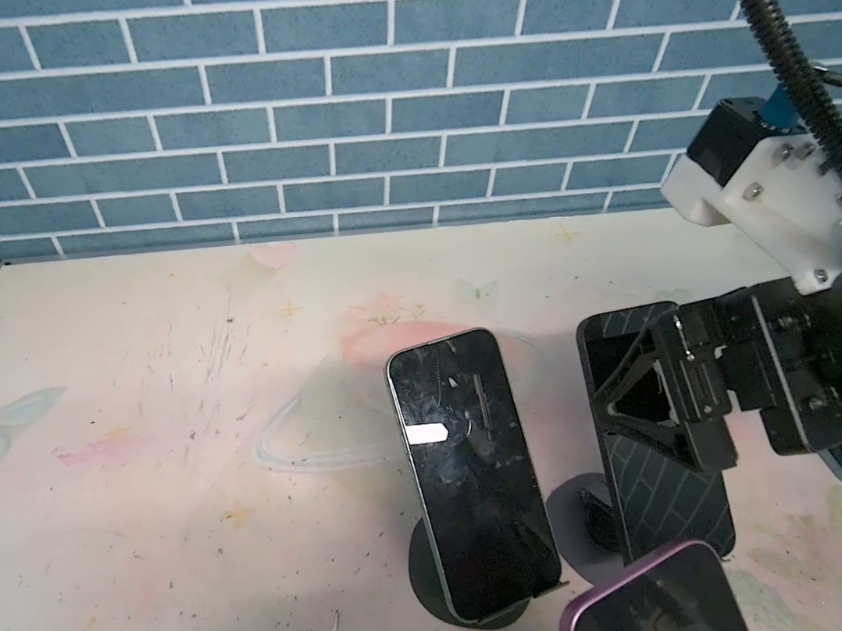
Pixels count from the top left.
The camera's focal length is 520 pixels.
Q: With a horizontal ruler's zero at the left edge of the photo, which has the smaller reading, the dark phone @ (448, 379) or the purple-cased phone @ (667, 552)?
A: the dark phone
Q: Suppose the purple-cased phone @ (667, 552) is to be moved into the dark phone @ (448, 379)'s column of the photo. Is the needed shift toward the left?
A: yes
